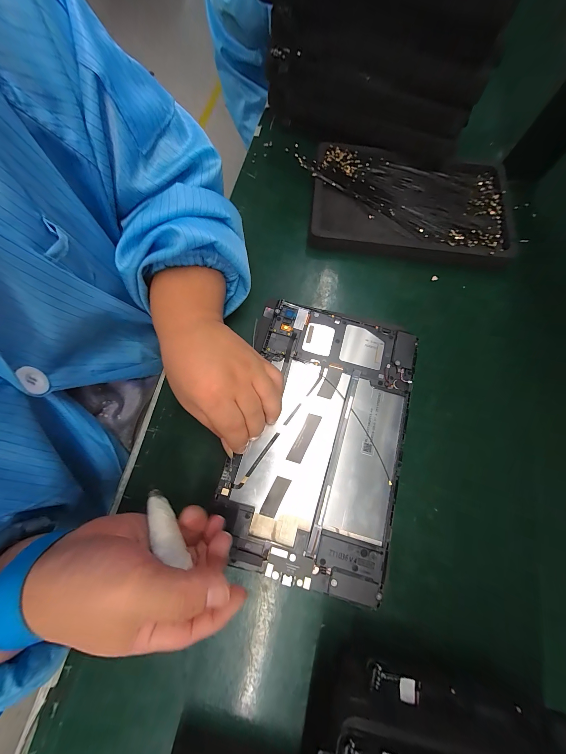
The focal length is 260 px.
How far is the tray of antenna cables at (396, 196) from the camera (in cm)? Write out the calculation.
Edge pixels: (312, 194), (512, 218)
Real size ≈ 25.1 cm
Size in the image = √((512 - 312)² + (218 - 194)²) = 201 px
Depth = focal length · real size / size in the image = 260 · 25.1 / 201 = 32.5 cm
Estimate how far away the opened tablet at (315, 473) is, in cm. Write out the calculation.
Edge pixels: (351, 321), (288, 587)
Real size ≈ 24.9 cm
Size in the image = √((351 - 288)² + (587 - 321)²) = 273 px
Depth = focal length · real size / size in the image = 260 · 24.9 / 273 = 23.7 cm
